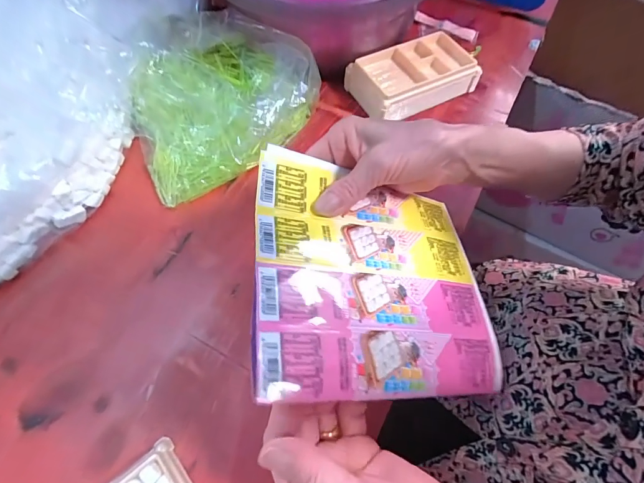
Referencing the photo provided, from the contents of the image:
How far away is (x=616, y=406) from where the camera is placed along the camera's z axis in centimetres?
27.1

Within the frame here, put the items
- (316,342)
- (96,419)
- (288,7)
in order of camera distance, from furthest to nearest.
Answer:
1. (288,7)
2. (96,419)
3. (316,342)

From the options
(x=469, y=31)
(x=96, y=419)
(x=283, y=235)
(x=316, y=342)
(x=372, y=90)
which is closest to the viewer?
(x=316, y=342)

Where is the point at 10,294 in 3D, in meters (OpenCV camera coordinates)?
(-0.275, 0.046, 0.314)

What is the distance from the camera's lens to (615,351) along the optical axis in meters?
0.294

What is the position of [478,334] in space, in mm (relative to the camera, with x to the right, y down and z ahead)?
(110, 66, 252)

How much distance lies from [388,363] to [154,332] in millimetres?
202

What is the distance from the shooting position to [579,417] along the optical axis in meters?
0.277

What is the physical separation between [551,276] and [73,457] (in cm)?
46.8

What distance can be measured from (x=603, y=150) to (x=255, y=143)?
309 millimetres

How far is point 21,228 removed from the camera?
12.87 inches

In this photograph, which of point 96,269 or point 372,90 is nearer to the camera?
point 96,269

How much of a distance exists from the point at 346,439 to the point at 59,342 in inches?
9.82

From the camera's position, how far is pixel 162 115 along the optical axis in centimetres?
37.2

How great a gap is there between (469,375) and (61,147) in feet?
1.302

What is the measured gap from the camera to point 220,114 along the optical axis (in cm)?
35.7

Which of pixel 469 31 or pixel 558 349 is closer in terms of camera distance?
pixel 558 349

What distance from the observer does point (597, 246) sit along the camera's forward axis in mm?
682

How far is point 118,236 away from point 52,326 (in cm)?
9.3

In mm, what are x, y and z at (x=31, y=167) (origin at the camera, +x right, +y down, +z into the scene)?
(-254, -65, 313)

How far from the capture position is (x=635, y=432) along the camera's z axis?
0.212 meters

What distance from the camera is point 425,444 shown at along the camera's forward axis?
336 millimetres
